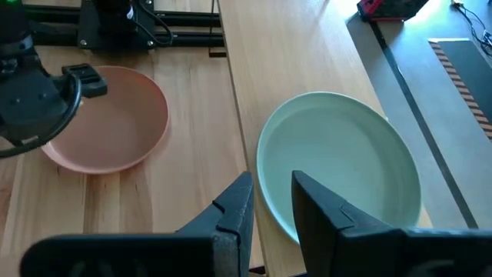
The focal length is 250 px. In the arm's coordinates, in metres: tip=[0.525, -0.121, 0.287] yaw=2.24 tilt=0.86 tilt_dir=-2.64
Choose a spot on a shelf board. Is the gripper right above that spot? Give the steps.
Shelf board: at (307, 58)
Where the gripper would land: (219, 242)
Gap right in the image ≈ 0.094 m
Gap up in the image ≈ 0.222 m
Image right, in the arm's axes = (cos(yaw), sin(yaw)) = (cos(2.24), sin(2.24)) = (-0.620, 0.784)
Image up, in the arm's axes = (-sin(yaw), cos(yaw)) = (-0.784, -0.620)
Move = gap right × image right + gap up × image up = 0.094 × (-0.620, 0.784) + 0.222 × (-0.784, -0.620) = (-0.232, -0.064) m
New position = tip + move = (0.525, -0.121) + (-0.232, -0.064) = (0.293, -0.185) m
Distance to move = √((-0.232)² + (-0.064)²) = 0.241 m
Lined up (within 0.02 m)? 0.241 ≥ 0.02, so no
